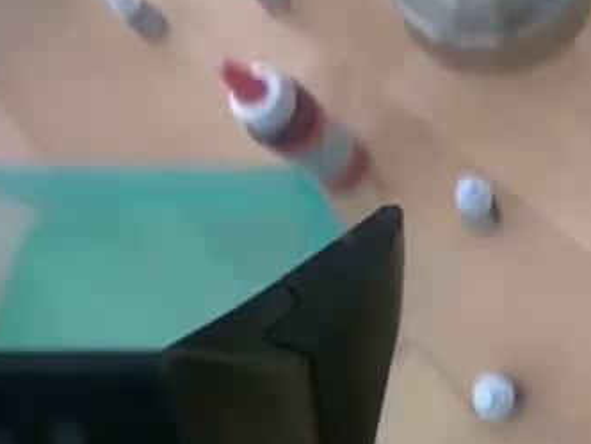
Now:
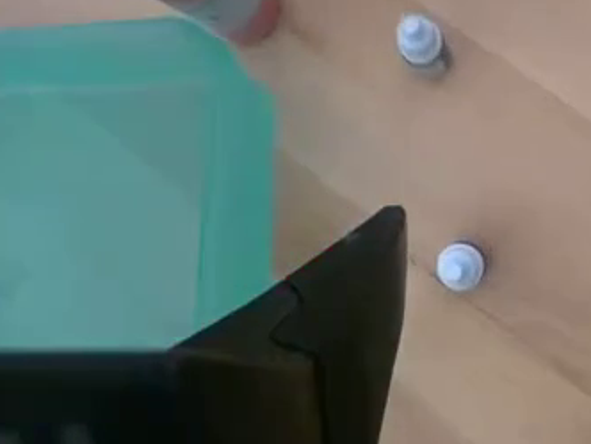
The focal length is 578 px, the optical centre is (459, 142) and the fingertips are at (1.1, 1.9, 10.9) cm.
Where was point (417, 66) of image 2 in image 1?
[471, 220]
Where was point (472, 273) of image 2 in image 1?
[502, 404]
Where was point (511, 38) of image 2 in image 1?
[554, 199]
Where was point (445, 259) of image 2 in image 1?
[480, 389]
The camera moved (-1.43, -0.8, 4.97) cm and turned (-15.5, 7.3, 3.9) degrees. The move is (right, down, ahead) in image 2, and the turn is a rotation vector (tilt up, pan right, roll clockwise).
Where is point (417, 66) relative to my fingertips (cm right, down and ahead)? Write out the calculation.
In image 1: (471, 220)
Lens distortion: small
With the camera's turn undone = (471, 220) rotated by (15.5, -7.3, -3.9) degrees = (397, 64)
Shift in x = 397 - 417 = -20 px
Pixels from centre = 397 - 459 = -62 px
Depth = (focal length · move right - pixels from centre · move ahead) / shift = (578 · (-1.43) - (-62) · 4.97) / (-20) = (-826.54 - (-308.14)) / (-20) = -518.4 / (-20) = 25.9 cm
Right of the camera = (x - centre x) · depth / focal length = (417 - 459) · 25.9 / 578 = -1.9 cm
Down from the camera = (y - centre y) · depth / focal length = (66 - 142) · 25.9 / 578 = -3.4 cm
From the fingertips = (right, down, depth) - fingertips = (-1.9, -3.4, 25.9) - (1.1, 1.9, 10.9) = (-3.0, -5.3, 15.0) cm
Would the fingertips close on that exact spot? no
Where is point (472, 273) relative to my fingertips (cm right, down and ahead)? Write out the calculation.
In image 1: (502, 404)
Lens distortion: small
With the camera's turn undone = (502, 404) rotated by (15.5, -7.3, -3.9) degrees = (439, 231)
Shift in y = 231 - 273 = -42 px
Pixels from centre = 231 - 142 = 89 px
Depth = (focal length · move down - pixels from centre · move ahead) / shift = (578 · (-0.8) - 89 · 4.97) / (-42) = (-462.4 - 442.33) / (-42) = -904.73 / (-42) = 21.5 cm
Right of the camera = (x - centre x) · depth / focal length = (472 - 459) · 21.5 / 578 = 0.5 cm
Down from the camera = (y - centre y) · depth / focal length = (273 - 142) · 21.5 / 578 = 4.9 cm
From the fingertips = (right, down, depth) - fingertips = (0.5, 4.9, 21.5) - (1.1, 1.9, 10.9) = (-0.6, 3.0, 10.6) cm
Would the fingertips close on that exact spot? no
